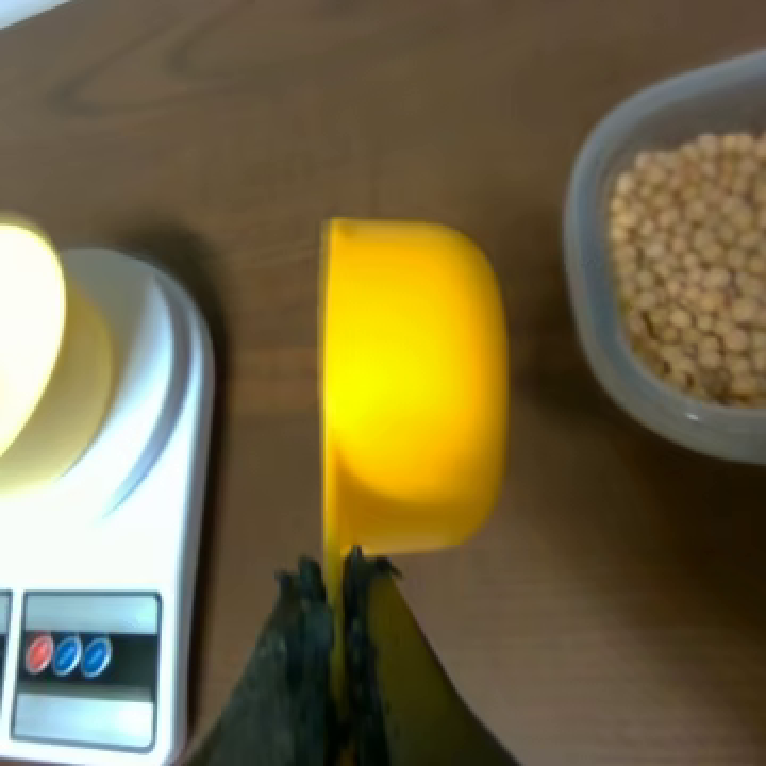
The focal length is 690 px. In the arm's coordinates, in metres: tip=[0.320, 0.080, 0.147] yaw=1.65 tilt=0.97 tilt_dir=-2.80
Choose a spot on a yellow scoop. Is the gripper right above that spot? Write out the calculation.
Yellow scoop: at (411, 322)
Where the gripper would land: (488, 700)
Gap right in the picture: about 0.017 m, after correcting for the viewing angle (in raw pixels, the point is left of the landing spot)
Gap up in the picture: about 0.046 m
Picture right, in the arm's axes = (cos(yaw), sin(yaw)) = (cos(1.65), sin(1.65)) = (-0.079, 0.997)
Picture up, in the arm's axes = (-sin(yaw), cos(yaw)) = (-0.997, -0.079)
Move = gap right * picture right + gap up * picture up = 0.017 * (-0.079, 0.997) + 0.046 * (-0.997, -0.079) = (-0.047, 0.013) m
Target = tip + move = (0.320, 0.080) + (-0.047, 0.013) = (0.273, 0.093) m
Distance to move = sqrt((-0.047)^2 + 0.013^2) = 0.049 m
Lined up (within 0.02 m)? 0.049 >= 0.02, so no
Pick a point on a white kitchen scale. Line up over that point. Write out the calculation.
White kitchen scale: at (37, 620)
Where the gripper would land: (488, 700)
Gap right in the picture: about -0.174 m
Gap up in the picture: about 0.031 m
Picture right, in the arm's axes = (cos(yaw), sin(yaw)) = (cos(1.65), sin(1.65)) = (-0.079, 0.997)
Picture up, in the arm's axes = (-sin(yaw), cos(yaw)) = (-0.997, -0.079)
Move = gap right * picture right + gap up * picture up = -0.174 * (-0.079, 0.997) + 0.031 * (-0.997, -0.079) = (-0.017, -0.176) m
Target = tip + move = (0.320, 0.080) + (-0.017, -0.176) = (0.303, -0.096) m
Distance to move = sqrt((-0.017)^2 + (-0.176)^2) = 0.177 m
Lined up to begin with (within 0.02 m)? 0.177 >= 0.02, so no
